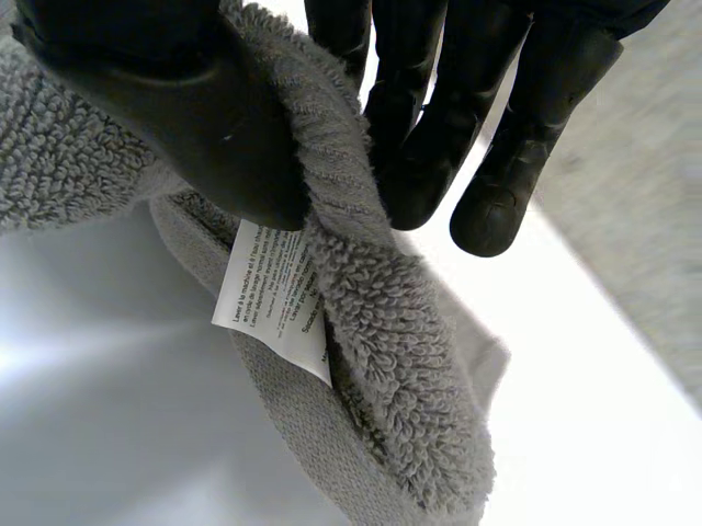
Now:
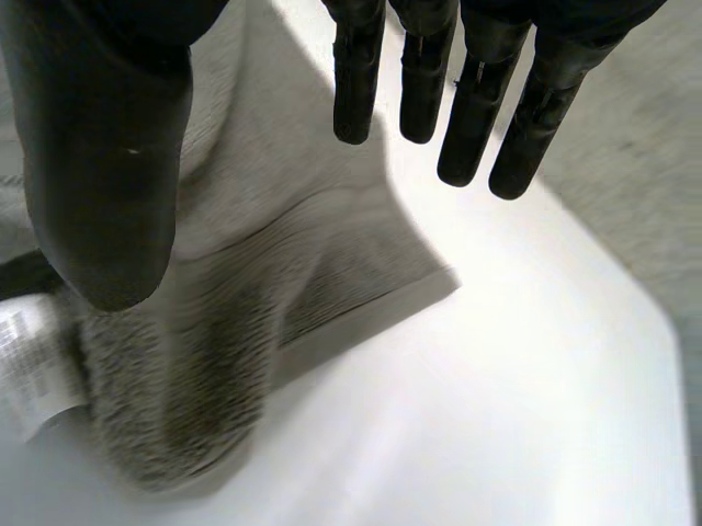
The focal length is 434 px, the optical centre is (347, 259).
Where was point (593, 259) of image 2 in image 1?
[655, 378]
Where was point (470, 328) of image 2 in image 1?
[535, 439]
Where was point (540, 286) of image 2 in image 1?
[603, 402]
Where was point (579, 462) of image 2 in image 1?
out of view
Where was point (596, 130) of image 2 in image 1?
[665, 248]
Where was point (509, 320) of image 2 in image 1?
[573, 436]
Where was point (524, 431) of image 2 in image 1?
out of view
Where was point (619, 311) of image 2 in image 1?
[684, 441]
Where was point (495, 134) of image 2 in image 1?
[559, 236]
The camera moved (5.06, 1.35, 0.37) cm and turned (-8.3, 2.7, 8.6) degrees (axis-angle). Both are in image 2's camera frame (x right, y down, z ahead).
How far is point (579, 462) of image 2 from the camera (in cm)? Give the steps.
In image 1: out of view, so can't triangulate
Depth ≈ 35.1 cm
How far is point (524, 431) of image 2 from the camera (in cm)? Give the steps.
In image 1: out of view, so can't triangulate
Depth ≈ 35.3 cm
